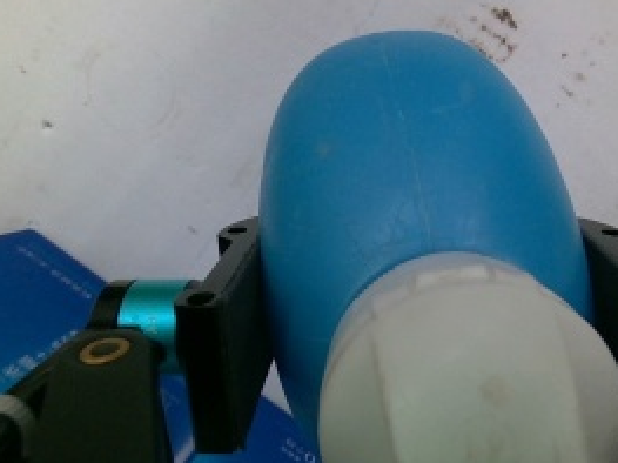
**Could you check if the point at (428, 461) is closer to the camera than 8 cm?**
yes

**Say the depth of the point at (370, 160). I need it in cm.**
8

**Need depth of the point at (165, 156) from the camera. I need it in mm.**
310

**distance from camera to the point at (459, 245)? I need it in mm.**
77

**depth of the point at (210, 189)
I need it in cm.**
31

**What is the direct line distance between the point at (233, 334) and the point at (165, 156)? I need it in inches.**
10

